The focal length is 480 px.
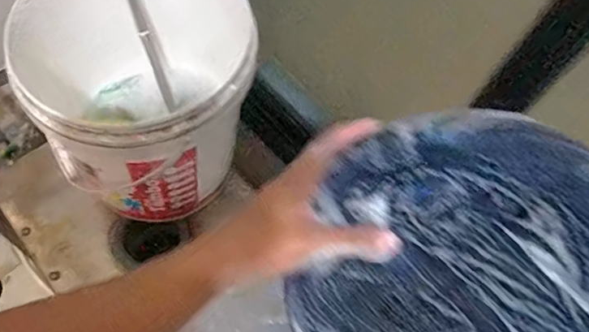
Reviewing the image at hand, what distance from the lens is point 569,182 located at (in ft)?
1.23

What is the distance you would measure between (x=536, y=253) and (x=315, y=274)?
149 millimetres

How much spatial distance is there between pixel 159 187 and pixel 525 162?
0.44 meters

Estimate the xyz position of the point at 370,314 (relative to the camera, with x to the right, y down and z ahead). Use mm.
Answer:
(52, 106, 345)

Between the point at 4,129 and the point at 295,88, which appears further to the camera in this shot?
the point at 4,129

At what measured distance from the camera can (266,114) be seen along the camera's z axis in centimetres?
78.5

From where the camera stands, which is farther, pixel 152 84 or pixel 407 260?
pixel 152 84

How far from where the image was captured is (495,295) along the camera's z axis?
346 millimetres

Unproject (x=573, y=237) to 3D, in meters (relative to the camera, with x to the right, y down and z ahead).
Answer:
(0.185, 0.050, 0.359)

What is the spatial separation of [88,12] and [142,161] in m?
0.27

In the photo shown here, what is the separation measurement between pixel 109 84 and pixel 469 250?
2.113ft

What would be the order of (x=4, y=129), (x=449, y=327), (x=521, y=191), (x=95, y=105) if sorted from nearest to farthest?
(x=449, y=327), (x=521, y=191), (x=95, y=105), (x=4, y=129)

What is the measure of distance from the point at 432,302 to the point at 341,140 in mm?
140

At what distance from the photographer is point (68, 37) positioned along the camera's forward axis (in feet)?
2.27

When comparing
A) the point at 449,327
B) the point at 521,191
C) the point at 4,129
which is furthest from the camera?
the point at 4,129

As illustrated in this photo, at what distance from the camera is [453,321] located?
0.34m

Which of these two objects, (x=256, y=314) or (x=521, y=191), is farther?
(x=256, y=314)

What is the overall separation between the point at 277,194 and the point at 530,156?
0.19 meters

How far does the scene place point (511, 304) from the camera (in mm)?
342

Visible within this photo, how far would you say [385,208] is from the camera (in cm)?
38.0

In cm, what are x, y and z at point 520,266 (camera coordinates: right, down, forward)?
(15.1, 7.0, 35.4)

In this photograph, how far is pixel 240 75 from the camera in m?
0.56

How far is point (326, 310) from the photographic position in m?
0.35
